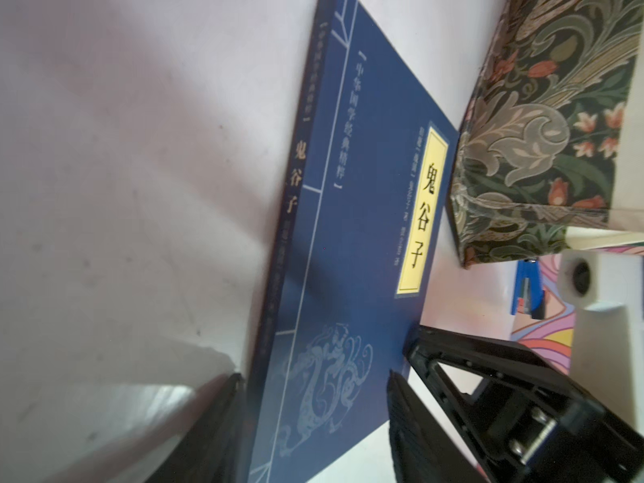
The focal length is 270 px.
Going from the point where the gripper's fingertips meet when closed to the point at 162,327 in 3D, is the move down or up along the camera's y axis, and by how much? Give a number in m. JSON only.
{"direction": "up", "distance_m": 0.027}

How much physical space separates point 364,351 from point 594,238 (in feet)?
0.735

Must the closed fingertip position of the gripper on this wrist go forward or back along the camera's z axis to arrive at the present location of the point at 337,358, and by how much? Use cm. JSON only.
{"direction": "forward", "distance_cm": 3.4}

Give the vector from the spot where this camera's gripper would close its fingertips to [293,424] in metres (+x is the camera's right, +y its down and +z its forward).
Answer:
(-0.009, 0.023, 0.019)

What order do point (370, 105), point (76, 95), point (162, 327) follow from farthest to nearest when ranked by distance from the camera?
point (370, 105), point (162, 327), point (76, 95)

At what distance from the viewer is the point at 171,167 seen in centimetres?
6.8

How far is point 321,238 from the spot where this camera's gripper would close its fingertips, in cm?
5.2

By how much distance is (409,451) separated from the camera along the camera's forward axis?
78 mm

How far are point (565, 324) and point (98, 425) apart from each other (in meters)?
0.938

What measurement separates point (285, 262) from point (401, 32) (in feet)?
0.401

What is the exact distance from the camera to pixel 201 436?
2.65 inches

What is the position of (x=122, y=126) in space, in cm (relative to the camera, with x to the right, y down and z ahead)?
(-4.5, -2.4, 5.9)

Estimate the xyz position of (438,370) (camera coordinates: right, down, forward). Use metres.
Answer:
(0.075, 0.078, 0.179)

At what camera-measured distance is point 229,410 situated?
0.258ft

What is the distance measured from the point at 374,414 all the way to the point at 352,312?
0.078 meters

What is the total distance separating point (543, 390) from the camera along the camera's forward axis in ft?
0.509

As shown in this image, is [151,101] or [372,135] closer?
[151,101]

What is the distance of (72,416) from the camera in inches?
2.44

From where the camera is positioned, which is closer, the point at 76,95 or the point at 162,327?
the point at 76,95

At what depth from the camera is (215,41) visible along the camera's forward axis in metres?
0.071

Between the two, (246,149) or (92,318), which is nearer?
(92,318)

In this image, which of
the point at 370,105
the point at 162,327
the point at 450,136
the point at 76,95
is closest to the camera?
the point at 76,95

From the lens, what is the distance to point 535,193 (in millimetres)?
191

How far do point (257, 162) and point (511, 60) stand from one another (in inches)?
9.59

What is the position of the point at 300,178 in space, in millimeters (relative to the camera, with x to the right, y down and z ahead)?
(-8, -21, 95)

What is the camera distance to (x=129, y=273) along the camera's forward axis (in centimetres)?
6.6

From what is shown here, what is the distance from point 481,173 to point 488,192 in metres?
0.014
